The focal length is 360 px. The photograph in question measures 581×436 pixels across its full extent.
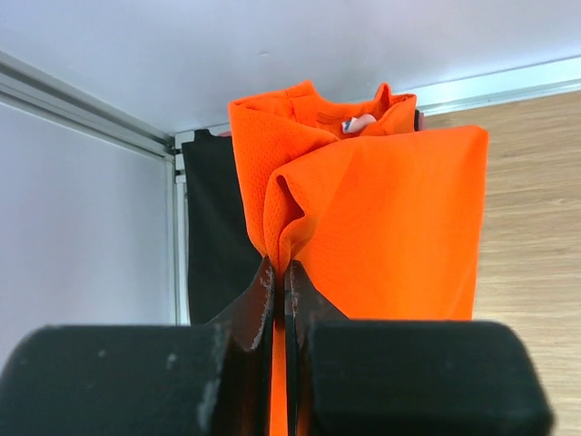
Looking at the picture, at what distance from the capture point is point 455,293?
9.99 inches

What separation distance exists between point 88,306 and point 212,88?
266 mm

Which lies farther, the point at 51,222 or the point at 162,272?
the point at 162,272

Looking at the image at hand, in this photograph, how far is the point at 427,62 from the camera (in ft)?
1.073

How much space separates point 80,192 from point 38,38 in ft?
0.513

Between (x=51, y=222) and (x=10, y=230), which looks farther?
(x=51, y=222)

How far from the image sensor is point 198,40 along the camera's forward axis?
28.3 cm

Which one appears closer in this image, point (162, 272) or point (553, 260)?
point (553, 260)

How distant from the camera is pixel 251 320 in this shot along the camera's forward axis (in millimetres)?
82

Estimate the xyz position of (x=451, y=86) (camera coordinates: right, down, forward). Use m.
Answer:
(0.164, -0.136, 0.361)

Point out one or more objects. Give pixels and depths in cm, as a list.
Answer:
- black t-shirt [213,236]: 37.4 cm

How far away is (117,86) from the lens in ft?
1.169

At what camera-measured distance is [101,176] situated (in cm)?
40.7

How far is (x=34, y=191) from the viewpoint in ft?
1.088

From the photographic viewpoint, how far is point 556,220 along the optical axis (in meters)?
0.327

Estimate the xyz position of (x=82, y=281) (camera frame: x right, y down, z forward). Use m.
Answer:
(-0.221, 0.064, 0.373)

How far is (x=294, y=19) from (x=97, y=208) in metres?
0.293

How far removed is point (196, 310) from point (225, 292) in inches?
1.51
